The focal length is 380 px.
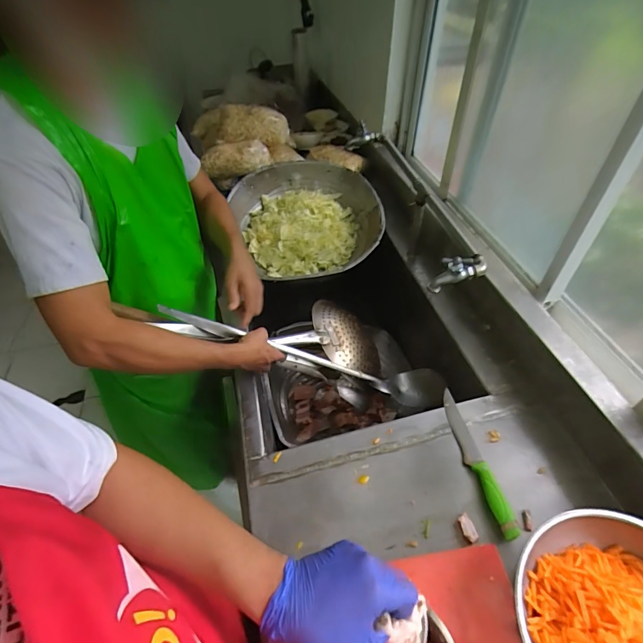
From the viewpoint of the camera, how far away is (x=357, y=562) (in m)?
0.380

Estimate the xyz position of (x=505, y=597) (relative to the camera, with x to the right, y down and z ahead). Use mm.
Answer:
(251, 377, 525)

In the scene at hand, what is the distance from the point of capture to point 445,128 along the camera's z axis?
1.118m

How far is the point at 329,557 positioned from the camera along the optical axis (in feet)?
1.301

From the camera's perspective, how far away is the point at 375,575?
366 mm

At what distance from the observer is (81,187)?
563 millimetres

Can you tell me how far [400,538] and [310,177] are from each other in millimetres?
1114

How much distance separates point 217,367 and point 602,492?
2.223 feet

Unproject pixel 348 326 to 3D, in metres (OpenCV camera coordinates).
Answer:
(0.065, 0.013, 0.947)

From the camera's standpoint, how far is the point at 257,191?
1.296m

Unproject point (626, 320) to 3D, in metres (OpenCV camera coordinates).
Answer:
(1.082, -0.003, 1.364)

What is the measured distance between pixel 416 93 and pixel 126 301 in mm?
1098

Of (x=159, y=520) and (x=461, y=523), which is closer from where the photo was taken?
(x=159, y=520)

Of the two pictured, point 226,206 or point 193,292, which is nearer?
point 193,292

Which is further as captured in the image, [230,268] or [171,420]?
[171,420]

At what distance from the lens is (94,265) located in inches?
22.48

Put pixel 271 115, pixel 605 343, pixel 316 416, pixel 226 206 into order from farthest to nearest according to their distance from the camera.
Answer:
pixel 271 115, pixel 316 416, pixel 226 206, pixel 605 343

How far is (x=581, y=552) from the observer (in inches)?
21.57

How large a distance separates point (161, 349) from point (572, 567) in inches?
26.39

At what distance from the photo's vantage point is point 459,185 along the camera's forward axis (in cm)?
115.6

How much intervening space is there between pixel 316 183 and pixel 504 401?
3.085 feet

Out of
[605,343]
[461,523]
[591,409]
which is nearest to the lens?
[461,523]

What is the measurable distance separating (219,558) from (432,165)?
120.7 centimetres
